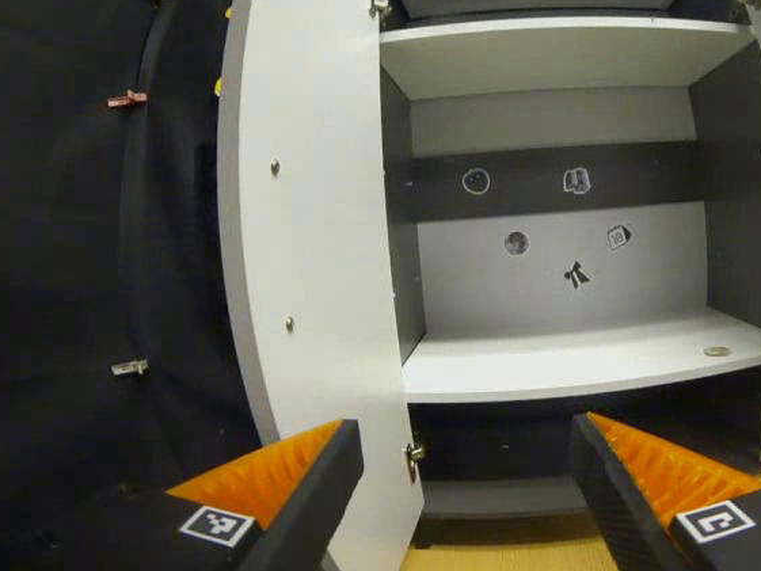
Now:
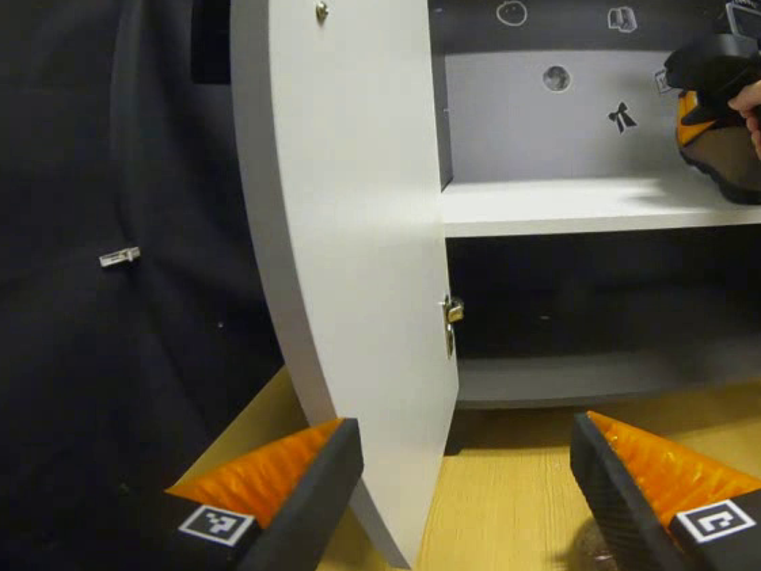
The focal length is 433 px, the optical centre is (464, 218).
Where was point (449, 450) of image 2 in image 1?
[414, 544]
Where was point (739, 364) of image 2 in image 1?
hidden
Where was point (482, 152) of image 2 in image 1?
[449, 319]
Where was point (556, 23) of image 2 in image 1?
[516, 189]
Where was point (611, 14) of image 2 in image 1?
[566, 176]
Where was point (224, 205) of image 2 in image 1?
[226, 331]
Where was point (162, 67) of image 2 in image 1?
[167, 197]
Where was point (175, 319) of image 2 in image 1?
[180, 425]
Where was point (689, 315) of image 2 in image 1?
hidden
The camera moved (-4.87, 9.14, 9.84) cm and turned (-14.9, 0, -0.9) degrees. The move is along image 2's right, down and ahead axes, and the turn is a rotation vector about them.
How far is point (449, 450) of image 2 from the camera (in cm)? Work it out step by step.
Same point in image 1: (414, 544)
Lens distortion: too large to triangulate
Depth by eye: about 44.7 cm
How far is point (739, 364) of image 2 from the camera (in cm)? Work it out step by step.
Same point in image 1: hidden, so can't triangulate
Depth by eye: about 37.9 cm
